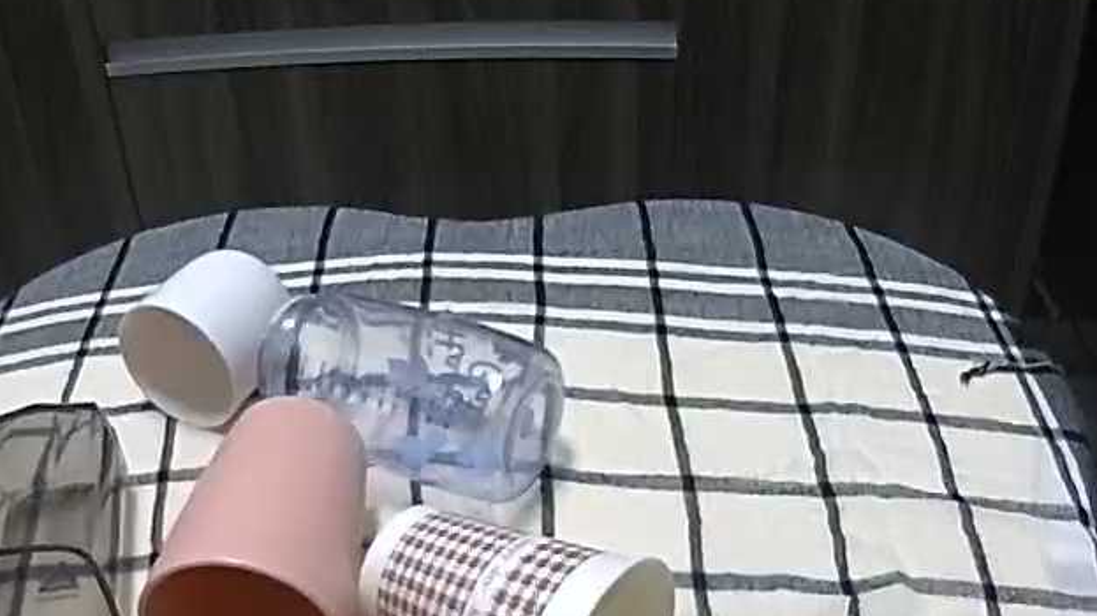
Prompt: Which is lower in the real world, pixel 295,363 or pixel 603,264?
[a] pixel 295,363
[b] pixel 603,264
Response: b

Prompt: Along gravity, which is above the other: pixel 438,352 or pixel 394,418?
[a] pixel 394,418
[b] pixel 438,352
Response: b

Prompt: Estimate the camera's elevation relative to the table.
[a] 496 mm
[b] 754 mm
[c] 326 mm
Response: c

